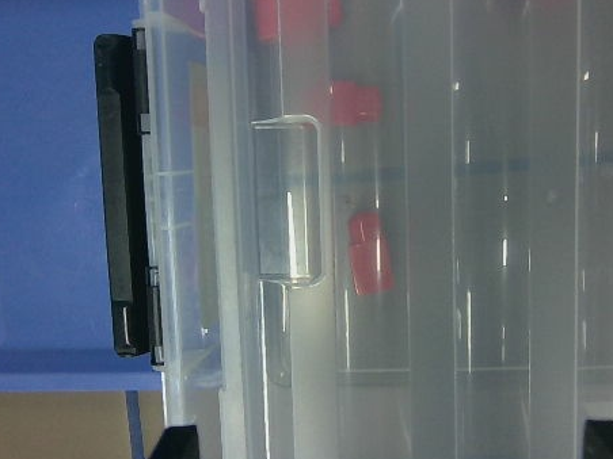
**Question:** camera to the point at (106, 289) distance pls
[A] 50.5 centimetres
[B] 85.5 centimetres
**Answer:** [A] 50.5 centimetres

**Question:** camera to the point at (25, 414) distance pls
[A] 11.7 centimetres
[B] 52.7 centimetres
[C] 24.8 centimetres
**Answer:** [B] 52.7 centimetres

**Question:** camera to the point at (6, 221) distance pls
[A] 50.3 centimetres
[B] 102.4 centimetres
**Answer:** [A] 50.3 centimetres

**Question:** camera to the point at (41, 410) distance pls
[A] 52.5 centimetres
[B] 114.0 centimetres
**Answer:** [A] 52.5 centimetres

**Question:** camera to the point at (152, 432) distance pls
[A] 6.3 centimetres
[B] 12.8 centimetres
[C] 25.8 centimetres
[D] 52.0 centimetres
**Answer:** [D] 52.0 centimetres

